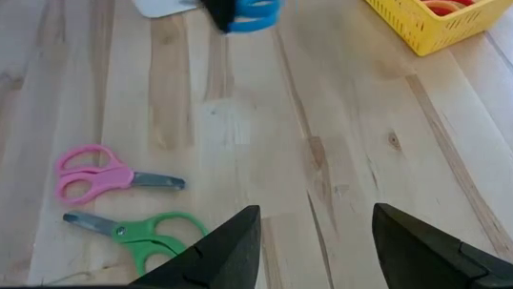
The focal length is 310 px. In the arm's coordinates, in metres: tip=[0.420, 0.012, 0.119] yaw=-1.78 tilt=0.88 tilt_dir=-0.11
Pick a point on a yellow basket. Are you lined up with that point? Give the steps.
Yellow basket: at (430, 31)
Where the gripper would land if lowered straight down: (329, 282)
Error right in the image ≈ 0.102 m
Error up in the image ≈ 0.208 m
Image right, in the arm's axes = (cos(yaw), sin(yaw)) = (cos(-1.78), sin(-1.78)) = (-0.208, -0.978)
Image up, in the arm's axes = (-sin(yaw), cos(yaw)) = (0.978, -0.208)
Move = error right × image right + error up × image up = 0.102 × (-0.208, -0.978) + 0.208 × (0.978, -0.208) = (0.182, -0.143) m
New position = tip + move = (0.420, 0.012) + (0.182, -0.143) = (0.602, -0.131) m
Distance to move = √(0.182² + (-0.143)²) = 0.231 m
Lined up (within 0.02 m)? 0.231 ≥ 0.02, so no
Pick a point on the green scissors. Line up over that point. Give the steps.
Green scissors: at (133, 234)
Where the gripper would land if lowered straight down: (329, 282)
Error right in the image ≈ -0.147 m
Error up in the image ≈ 0.034 m
Image right, in the arm's axes = (cos(yaw), sin(yaw)) = (cos(-1.78), sin(-1.78)) = (-0.208, -0.978)
Image up, in the arm's axes = (-sin(yaw), cos(yaw)) = (0.978, -0.208)
Move = error right × image right + error up × image up = -0.147 × (-0.208, -0.978) + 0.034 × (0.978, -0.208) = (0.064, 0.137) m
New position = tip + move = (0.420, 0.012) + (0.064, 0.137) = (0.484, 0.149) m
Distance to move = √(0.064² + 0.137²) = 0.151 m
Lined up before the move (within 0.02 m)? 0.151 ≥ 0.02, so no
